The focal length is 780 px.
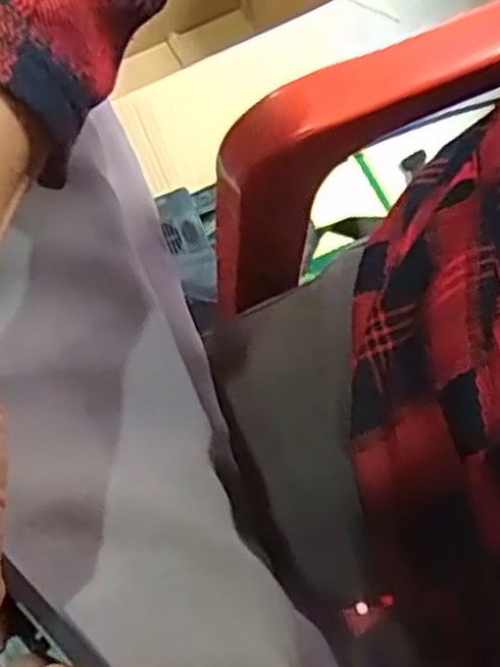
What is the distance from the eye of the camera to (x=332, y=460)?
40.3cm

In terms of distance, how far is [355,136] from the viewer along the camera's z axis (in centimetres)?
39.2

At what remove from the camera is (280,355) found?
410 mm

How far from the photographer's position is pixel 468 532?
0.935 feet

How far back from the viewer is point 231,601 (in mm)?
258

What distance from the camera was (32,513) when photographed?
0.264 m

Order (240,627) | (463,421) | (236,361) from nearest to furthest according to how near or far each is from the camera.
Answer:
1. (240,627)
2. (463,421)
3. (236,361)

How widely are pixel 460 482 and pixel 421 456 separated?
24mm

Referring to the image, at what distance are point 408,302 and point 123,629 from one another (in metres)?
0.180

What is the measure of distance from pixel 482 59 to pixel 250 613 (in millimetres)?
284

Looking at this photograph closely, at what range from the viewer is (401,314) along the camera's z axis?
342 millimetres

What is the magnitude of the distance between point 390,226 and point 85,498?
22.0 cm

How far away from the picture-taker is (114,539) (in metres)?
0.261

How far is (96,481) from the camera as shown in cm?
26.9

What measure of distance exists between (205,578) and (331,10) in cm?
70.7

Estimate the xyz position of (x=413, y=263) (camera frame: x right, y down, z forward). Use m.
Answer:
(0.070, -0.029, 0.347)

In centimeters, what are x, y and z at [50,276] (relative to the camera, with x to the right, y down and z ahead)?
(-7.7, -2.1, 30.1)

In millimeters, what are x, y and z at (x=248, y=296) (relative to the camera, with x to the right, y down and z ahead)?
(-2, -21, 469)

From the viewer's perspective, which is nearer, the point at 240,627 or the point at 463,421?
the point at 240,627

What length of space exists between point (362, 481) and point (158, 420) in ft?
0.348

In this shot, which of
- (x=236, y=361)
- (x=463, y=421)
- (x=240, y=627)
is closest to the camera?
(x=240, y=627)

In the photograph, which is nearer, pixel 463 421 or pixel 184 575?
pixel 184 575
